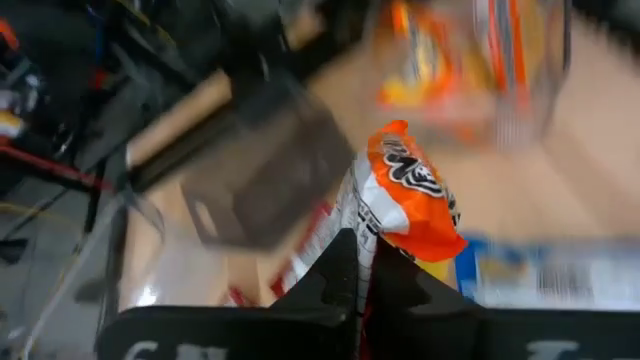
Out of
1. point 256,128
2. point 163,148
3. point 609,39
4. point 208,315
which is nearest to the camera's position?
point 208,315

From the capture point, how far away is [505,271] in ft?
0.807

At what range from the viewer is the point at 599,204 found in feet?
0.828

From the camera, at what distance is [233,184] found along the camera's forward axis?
48.9cm

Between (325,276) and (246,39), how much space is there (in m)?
0.431

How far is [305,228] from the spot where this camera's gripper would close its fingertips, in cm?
28.1

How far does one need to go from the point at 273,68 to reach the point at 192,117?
0.787ft

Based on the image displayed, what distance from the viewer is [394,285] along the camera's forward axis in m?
0.067

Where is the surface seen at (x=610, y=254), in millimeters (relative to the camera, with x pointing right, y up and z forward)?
(191, -47, 213)

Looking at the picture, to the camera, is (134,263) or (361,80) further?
(134,263)

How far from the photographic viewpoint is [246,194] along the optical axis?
1.531 ft

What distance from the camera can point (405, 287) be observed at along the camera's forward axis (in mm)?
66

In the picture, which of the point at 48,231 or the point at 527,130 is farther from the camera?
the point at 48,231

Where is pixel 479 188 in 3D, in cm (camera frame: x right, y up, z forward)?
(14.8, -0.5, 30.4)

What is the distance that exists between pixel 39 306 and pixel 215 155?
2.770m

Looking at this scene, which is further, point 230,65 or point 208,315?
point 230,65

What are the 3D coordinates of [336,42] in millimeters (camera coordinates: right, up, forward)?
(19, 198, 453)

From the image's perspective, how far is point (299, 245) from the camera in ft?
1.164

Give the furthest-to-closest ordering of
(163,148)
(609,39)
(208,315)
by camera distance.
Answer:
(163,148) > (609,39) > (208,315)

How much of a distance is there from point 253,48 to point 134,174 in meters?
0.375

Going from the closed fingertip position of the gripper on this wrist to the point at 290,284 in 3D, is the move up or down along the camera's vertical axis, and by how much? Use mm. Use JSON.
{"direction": "down", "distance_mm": 88}

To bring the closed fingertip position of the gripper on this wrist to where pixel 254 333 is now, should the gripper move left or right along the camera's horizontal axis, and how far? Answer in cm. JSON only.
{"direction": "left", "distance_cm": 1.8}

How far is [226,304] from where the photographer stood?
372 millimetres

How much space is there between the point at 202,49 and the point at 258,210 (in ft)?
0.724

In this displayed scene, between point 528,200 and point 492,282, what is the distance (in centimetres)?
8.4

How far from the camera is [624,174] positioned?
0.826ft

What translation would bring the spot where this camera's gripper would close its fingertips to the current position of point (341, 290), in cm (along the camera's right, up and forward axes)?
(-0.6, -0.2, -4.5)
